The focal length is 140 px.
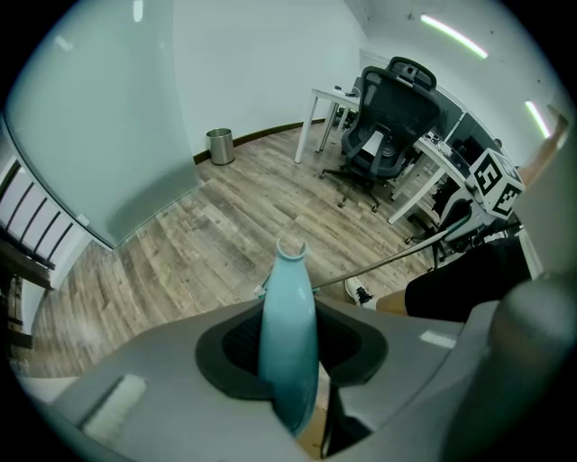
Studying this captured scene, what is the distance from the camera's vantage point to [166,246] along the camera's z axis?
0.689m

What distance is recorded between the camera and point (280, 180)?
45.48 inches

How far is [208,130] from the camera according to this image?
1.003 metres

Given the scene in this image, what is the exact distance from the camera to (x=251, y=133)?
1.422 m

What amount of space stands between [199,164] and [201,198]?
515mm

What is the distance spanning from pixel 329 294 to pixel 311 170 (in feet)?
3.869

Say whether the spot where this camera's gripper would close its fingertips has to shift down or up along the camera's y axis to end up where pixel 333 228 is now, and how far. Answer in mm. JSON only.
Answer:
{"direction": "up", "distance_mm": 75}

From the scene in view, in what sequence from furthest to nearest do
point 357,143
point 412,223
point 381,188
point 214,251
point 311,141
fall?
1. point 311,141
2. point 381,188
3. point 412,223
4. point 357,143
5. point 214,251

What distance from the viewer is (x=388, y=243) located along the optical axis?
3.263 feet

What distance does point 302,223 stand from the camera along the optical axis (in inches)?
37.36

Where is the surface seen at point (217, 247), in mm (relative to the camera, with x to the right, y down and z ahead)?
(-414, 96, 756)

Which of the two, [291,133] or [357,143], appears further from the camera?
[291,133]

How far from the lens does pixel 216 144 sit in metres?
0.996

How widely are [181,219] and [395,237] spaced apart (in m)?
1.747

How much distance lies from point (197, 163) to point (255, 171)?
615 millimetres

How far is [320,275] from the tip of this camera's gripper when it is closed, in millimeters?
720

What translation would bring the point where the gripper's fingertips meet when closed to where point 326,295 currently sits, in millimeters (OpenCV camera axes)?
(219, 310, 602)

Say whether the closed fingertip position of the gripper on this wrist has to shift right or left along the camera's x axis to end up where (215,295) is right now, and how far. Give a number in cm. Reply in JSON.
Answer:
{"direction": "left", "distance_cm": 38.2}

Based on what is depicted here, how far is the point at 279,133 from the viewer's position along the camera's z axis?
5.785 ft

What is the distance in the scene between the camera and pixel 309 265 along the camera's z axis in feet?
2.605

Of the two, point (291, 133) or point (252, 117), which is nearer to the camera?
point (252, 117)

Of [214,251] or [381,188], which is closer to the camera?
[214,251]

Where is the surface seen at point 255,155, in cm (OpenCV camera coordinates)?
(-33.6, -81.9, 132.5)

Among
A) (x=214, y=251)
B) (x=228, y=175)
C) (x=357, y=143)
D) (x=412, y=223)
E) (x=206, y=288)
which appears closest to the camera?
(x=206, y=288)

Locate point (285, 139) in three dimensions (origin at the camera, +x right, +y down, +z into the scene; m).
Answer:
(-0.021, -1.277, 1.658)

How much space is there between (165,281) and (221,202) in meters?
0.640

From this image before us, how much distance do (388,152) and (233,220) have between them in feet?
3.800
